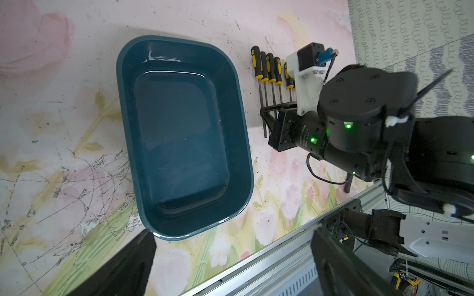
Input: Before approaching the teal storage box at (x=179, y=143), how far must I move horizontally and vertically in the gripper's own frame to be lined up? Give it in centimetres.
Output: 9.1 centimetres to the left, 3.7 centimetres down.
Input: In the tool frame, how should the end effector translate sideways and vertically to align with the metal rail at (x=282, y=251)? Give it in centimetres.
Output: 10.9 centimetres to the right, 28.1 centimetres down.
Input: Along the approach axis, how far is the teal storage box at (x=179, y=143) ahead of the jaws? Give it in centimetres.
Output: 18.6 centimetres.
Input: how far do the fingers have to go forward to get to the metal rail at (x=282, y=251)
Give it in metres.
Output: 0.168 metres.
